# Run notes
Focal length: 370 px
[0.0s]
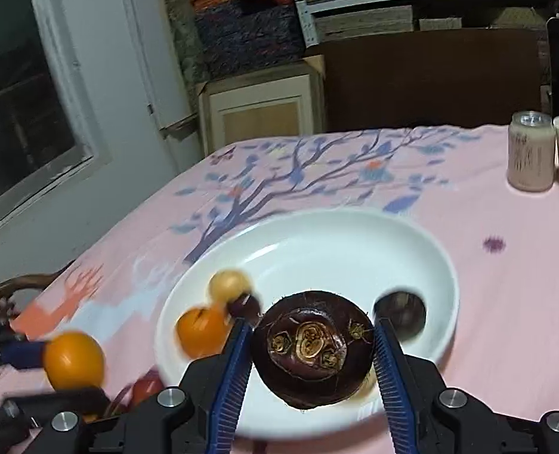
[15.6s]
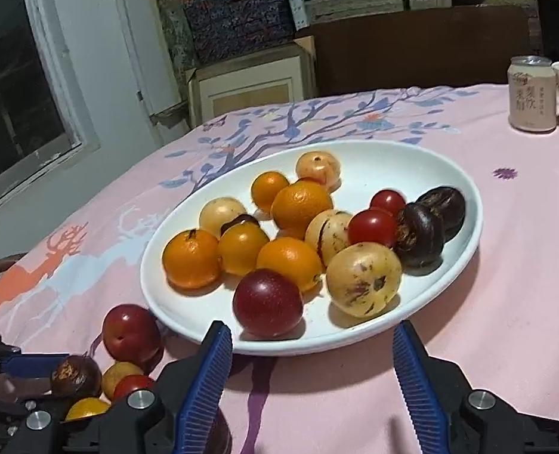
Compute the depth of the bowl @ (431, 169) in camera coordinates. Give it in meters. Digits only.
0.29
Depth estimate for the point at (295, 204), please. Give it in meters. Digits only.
0.27
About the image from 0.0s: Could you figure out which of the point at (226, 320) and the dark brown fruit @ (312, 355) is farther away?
point at (226, 320)
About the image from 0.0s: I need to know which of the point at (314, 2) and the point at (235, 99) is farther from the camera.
point at (235, 99)
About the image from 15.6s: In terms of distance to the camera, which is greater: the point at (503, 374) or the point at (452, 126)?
point at (452, 126)
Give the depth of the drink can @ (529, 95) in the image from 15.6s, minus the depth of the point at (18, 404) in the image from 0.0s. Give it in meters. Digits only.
0.22
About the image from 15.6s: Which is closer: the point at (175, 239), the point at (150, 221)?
point at (175, 239)
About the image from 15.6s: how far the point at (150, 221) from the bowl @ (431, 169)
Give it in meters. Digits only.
0.31
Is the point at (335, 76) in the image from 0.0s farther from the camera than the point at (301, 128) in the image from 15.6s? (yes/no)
yes
